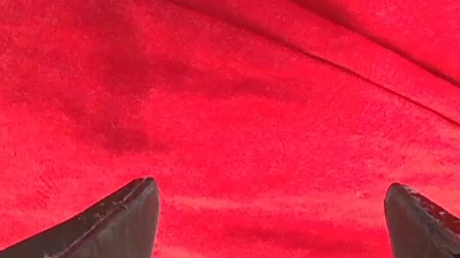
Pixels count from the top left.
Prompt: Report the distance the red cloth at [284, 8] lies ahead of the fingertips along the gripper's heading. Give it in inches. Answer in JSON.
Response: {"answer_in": 1.7}

